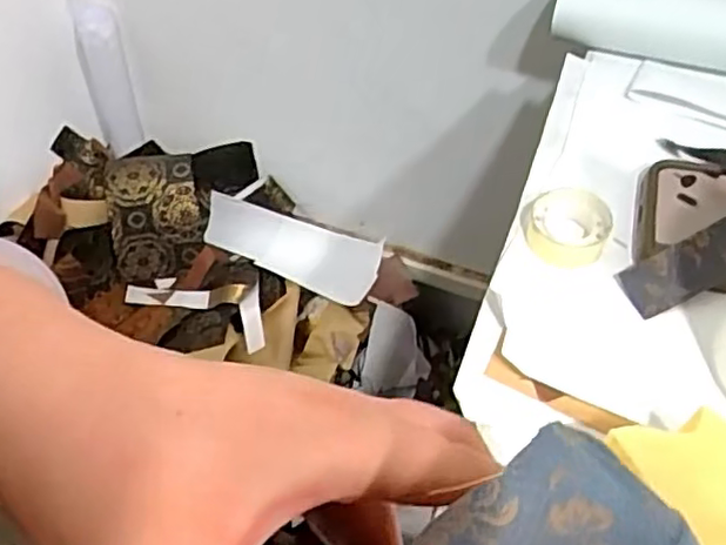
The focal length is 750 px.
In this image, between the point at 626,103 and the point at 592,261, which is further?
the point at 626,103

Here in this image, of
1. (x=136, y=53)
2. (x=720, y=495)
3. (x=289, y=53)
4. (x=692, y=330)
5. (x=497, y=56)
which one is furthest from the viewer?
(x=136, y=53)

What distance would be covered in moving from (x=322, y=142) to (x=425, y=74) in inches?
6.64

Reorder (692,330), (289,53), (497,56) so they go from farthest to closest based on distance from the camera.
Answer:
(289,53) > (497,56) > (692,330)

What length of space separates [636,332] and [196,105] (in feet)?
1.815

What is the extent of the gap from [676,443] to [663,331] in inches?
3.77

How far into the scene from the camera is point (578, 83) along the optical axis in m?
0.469

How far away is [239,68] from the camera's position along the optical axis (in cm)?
71.0

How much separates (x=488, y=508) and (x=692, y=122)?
0.360 meters

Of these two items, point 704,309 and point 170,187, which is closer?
point 704,309

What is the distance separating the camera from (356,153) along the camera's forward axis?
74.1cm

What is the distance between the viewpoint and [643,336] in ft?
1.186

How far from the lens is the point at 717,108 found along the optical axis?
0.446m

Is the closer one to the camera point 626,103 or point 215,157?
point 626,103

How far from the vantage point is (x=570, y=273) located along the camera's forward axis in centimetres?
37.8

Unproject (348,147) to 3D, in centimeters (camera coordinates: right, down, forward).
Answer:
(-1.5, -12.4, 74.1)

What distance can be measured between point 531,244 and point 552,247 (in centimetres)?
1.1

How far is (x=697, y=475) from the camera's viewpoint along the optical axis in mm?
265

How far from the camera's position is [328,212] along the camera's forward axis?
0.814 meters

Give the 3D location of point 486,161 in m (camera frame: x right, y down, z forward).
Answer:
(0.111, -0.100, 0.671)

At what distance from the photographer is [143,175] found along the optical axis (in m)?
0.757

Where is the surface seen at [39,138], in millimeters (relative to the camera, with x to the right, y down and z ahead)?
(-341, -142, 788)

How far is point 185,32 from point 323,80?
13.8cm
